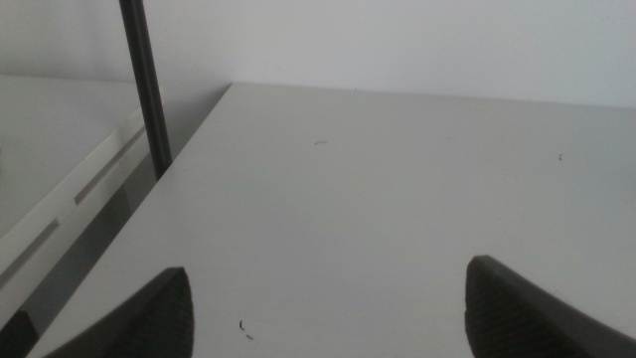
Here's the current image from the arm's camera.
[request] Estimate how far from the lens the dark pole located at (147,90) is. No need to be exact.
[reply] 40 cm
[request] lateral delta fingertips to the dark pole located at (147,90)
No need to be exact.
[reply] left: 15 cm
